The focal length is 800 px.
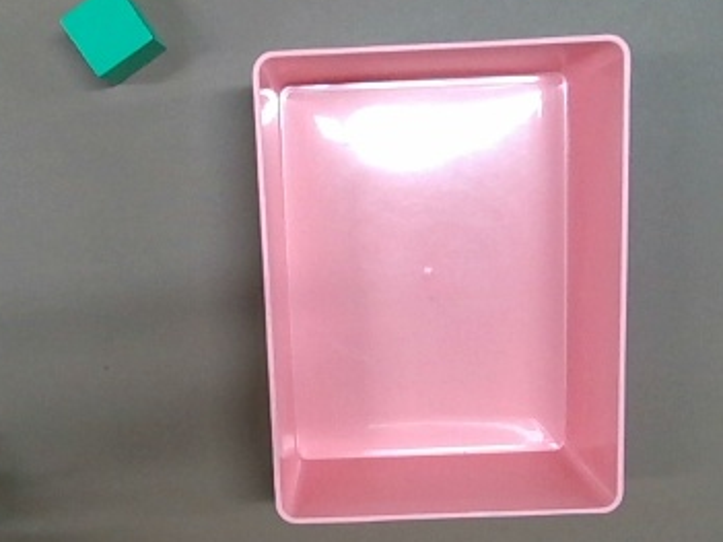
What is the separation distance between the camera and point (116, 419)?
2.094ft

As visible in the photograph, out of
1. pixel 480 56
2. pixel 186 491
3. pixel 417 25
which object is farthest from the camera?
pixel 186 491

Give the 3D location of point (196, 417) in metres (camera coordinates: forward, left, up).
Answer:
(0.641, 0.135, -0.120)

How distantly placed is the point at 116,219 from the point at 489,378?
32.2 centimetres

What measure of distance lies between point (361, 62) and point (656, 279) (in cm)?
28.9

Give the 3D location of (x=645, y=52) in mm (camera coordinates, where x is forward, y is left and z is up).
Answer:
(617, -211, 163)

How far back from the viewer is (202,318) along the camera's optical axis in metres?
0.63

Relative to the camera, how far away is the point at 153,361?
633 mm

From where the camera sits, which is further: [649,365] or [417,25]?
[649,365]

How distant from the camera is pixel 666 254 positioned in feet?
2.09

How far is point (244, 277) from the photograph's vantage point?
0.63 meters

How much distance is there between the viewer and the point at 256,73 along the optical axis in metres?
0.53

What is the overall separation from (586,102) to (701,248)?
152 mm

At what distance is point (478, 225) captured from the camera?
630 millimetres

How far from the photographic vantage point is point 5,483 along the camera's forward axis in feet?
2.10

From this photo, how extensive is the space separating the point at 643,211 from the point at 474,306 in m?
0.15

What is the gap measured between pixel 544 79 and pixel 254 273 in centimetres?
26.6

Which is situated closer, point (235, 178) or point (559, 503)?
point (559, 503)

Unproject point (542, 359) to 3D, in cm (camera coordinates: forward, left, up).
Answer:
(64.7, -14.4, -7.1)

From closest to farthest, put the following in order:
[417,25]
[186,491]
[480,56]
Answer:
[480,56]
[417,25]
[186,491]

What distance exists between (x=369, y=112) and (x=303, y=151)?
0.191 feet

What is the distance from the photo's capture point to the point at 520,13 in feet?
2.00

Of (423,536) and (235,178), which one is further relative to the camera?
(423,536)
